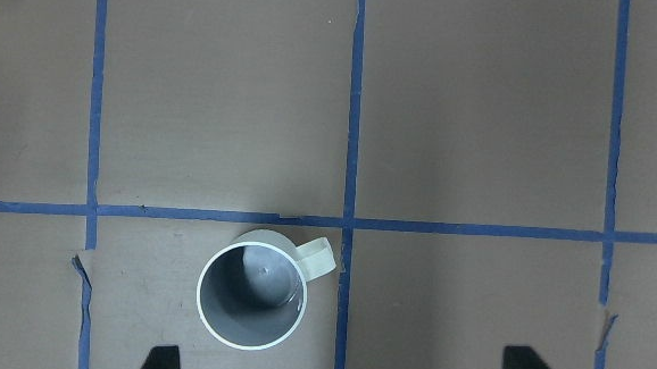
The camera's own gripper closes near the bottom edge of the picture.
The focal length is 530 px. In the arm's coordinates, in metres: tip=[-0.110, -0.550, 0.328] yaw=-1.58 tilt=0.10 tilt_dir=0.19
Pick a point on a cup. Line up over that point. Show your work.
Cup: pixel (251, 284)
Going straight down, the gripper lands at: (317, 228)
Offset right in the image ≈ -0.063 m
Offset up in the image ≈ -0.052 m
Image right, in the arm's axes = (cos(yaw), sin(yaw)) = (cos(-1.58), sin(-1.58)) = (-0.009, -1.000)
Image up, in the arm's axes = (-sin(yaw), cos(yaw)) = (1.000, -0.009)
Move = offset right × image right + offset up × image up = -0.063 × (-0.009, -1.000) + (-0.052) × (1.000, -0.009) = (-0.051, 0.063) m
Target = tip + move = (-0.110, -0.550) + (-0.051, 0.063) = (-0.161, -0.487) m
Distance to move = √((-0.051)² + 0.063²) = 0.081 m
Lined up already (within 0.02 m)? 0.081 ≥ 0.02, so no
